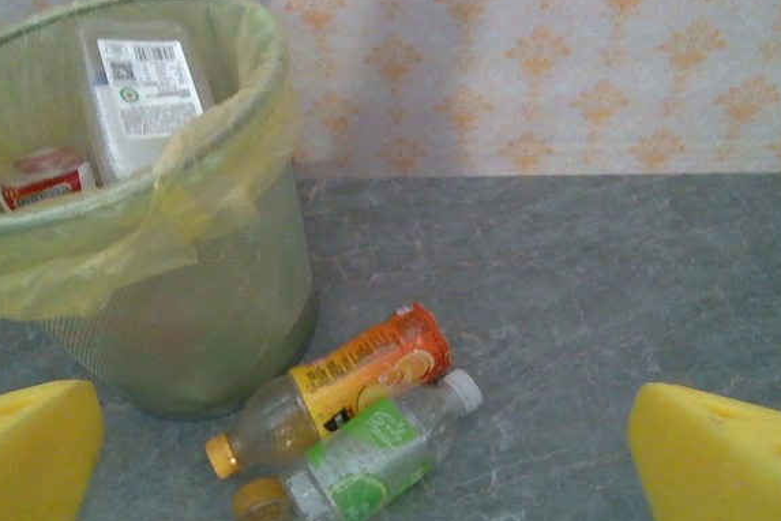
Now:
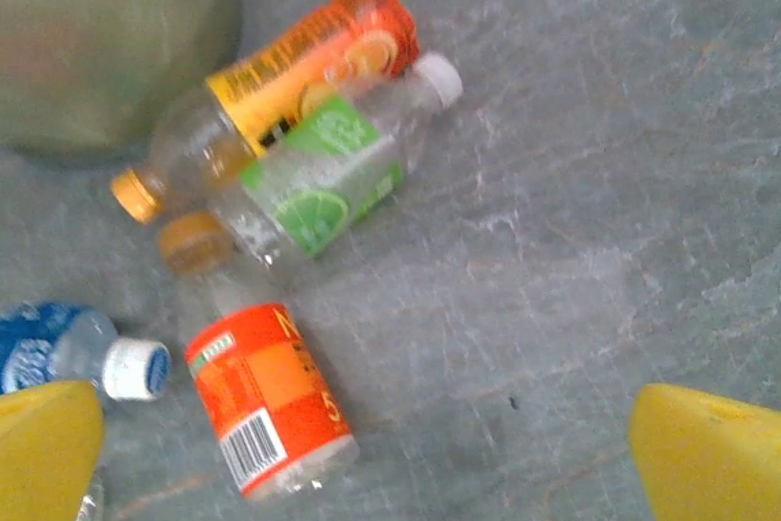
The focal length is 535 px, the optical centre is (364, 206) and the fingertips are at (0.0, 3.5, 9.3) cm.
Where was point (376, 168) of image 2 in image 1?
[412, 461]
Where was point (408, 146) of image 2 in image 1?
[437, 443]
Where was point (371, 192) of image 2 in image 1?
[406, 480]
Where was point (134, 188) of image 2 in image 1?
[223, 449]
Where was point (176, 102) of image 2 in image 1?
[266, 385]
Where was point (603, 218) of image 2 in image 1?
out of view
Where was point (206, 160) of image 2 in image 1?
[282, 434]
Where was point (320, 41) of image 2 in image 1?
[378, 352]
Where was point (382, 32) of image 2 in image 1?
[424, 351]
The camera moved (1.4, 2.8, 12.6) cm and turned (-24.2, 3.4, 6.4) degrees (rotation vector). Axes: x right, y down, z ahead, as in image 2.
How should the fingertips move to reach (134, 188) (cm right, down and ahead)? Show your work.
Same point in image 1: (223, 449)
Lens distortion: small
With the camera's turn undone = (223, 449) rotated by (24.2, -3.4, -6.4) degrees = (217, 225)
Disparity in x = 217 - 134 = 83 px
Pixels from centre = 217 - 364 = -147 px
Depth = (focal length * move right - pixels from centre * move ahead) / disparity = (535 * 1.4 - (-147) * 12.6) / 83 = (749 - (-1852.2)) / 83 = 2601.2 / 83 = 31.3 cm
Right of the camera = (x - centre x) * depth / focal length = (134 - 364) * 31.3 / 535 = -13.5 cm
Down from the camera = (y - centre y) * depth / focal length = (188 - 206) * 31.3 / 535 = -1.1 cm
Offset = (right, down, depth) - fingertips = (-13.5, -1.1, 31.3) - (0.0, 3.5, 9.3) = (-13.5, -4.6, 22.0) cm
Between the fingers? no
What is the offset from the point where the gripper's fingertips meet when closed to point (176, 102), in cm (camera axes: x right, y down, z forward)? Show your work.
Same point in image 1: (266, 385)
Lens distortion: small
With the camera's turn undone = (266, 385) rotated by (24.2, -3.4, -6.4) degrees = (246, 165)
Disparity in x = 246 - 176 = 70 px
Pixels from centre = 246 - 364 = -118 px
Depth = (focal length * move right - pixels from centre * move ahead) / disparity = (535 * 1.4 - (-118) * 12.6) / 70 = (749 - (-1486.8)) / 70 = 2235.8 / 70 = 31.9 cm
Right of the camera = (x - centre x) * depth / focal length = (176 - 364) * 31.9 / 535 = -11.2 cm
Down from the camera = (y - centre y) * depth / focal length = (102 - 206) * 31.9 / 535 = -6.2 cm
Offset = (right, down, depth) - fingertips = (-11.2, -6.2, 31.9) - (0.0, 3.5, 9.3) = (-11.2, -9.7, 22.6) cm
Between the fingers? no
